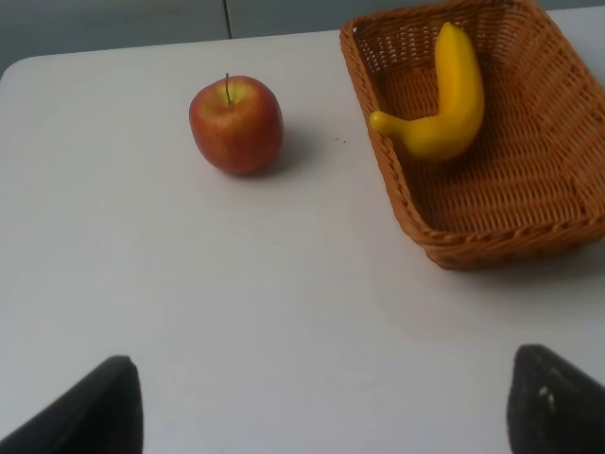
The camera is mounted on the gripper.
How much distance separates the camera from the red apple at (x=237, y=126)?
The depth is 46.2 centimeters.
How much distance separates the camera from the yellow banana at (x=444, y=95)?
The depth is 49.9 centimeters.
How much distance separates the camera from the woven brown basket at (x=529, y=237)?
The depth is 37.8 centimeters.
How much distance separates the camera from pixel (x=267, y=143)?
The depth is 48.1 centimeters.
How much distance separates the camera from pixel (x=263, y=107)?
The depth is 47.3 centimeters.
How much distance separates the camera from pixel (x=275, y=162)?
The depth is 52.2 centimeters.
